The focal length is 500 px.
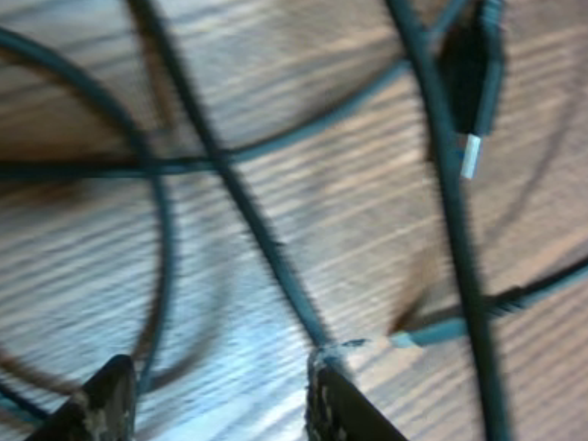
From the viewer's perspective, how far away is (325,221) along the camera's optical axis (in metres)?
0.149

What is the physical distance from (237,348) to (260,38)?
9.0cm

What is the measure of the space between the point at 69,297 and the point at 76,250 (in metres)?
0.013

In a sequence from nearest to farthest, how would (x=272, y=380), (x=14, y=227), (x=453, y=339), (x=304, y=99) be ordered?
(x=14, y=227) → (x=304, y=99) → (x=272, y=380) → (x=453, y=339)

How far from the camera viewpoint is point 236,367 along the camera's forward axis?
0.152 meters

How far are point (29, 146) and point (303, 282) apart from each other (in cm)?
8.6

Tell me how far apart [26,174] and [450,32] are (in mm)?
121

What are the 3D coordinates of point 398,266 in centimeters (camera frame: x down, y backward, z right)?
(1.5, -16.6, 3.3)

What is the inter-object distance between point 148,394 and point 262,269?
1.97 inches

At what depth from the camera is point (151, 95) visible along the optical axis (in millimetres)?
117

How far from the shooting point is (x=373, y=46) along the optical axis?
0.138m

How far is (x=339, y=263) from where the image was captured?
15.6cm

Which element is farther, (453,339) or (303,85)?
(453,339)

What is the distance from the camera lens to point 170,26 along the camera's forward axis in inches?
4.50

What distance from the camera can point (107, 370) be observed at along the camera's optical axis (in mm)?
82

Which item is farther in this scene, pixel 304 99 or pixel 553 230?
pixel 553 230

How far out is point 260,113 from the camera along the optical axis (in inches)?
5.13

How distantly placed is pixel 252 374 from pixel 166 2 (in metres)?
0.110

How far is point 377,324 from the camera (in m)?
0.170

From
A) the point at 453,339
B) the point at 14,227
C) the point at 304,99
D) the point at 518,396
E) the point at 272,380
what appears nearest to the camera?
the point at 14,227

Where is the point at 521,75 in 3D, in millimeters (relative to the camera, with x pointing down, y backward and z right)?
(-45, -162, 70)

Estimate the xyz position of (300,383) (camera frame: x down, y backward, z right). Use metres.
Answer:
(0.054, -0.165, 0.001)
